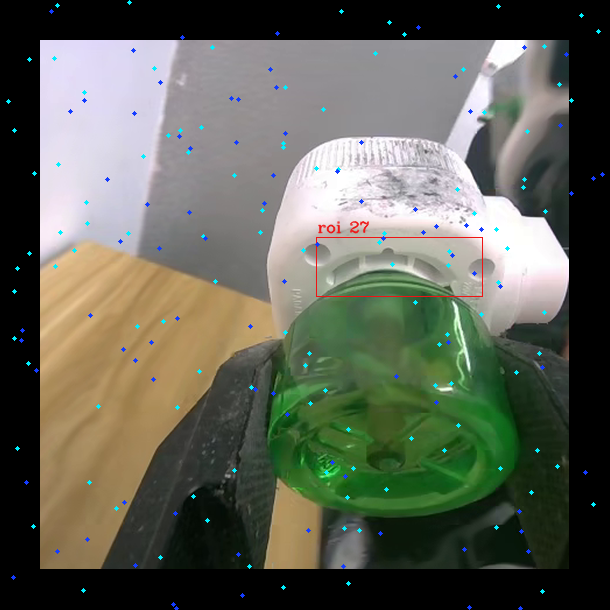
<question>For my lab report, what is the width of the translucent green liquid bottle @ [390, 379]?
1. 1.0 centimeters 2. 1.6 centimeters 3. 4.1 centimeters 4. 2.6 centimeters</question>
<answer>3.</answer>
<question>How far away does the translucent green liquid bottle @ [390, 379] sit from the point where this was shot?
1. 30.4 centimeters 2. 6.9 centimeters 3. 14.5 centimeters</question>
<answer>2.</answer>
